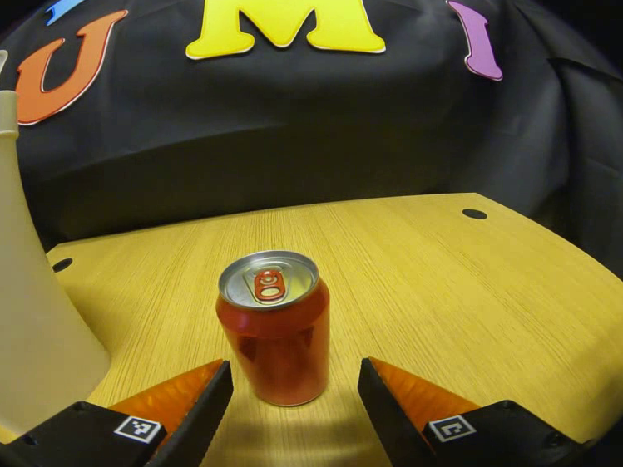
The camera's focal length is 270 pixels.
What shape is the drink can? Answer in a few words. A short cylinder.
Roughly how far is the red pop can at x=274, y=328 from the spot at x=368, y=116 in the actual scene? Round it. 0.45 m
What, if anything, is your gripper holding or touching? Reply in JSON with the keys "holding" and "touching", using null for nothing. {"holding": null, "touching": null}
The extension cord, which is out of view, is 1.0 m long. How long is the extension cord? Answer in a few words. 1.0 m long.
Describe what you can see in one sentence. A red drink can stands on a wooden table between the open fingers of a gripper, with a pale object at the left and a black covering with colourful letters behind.
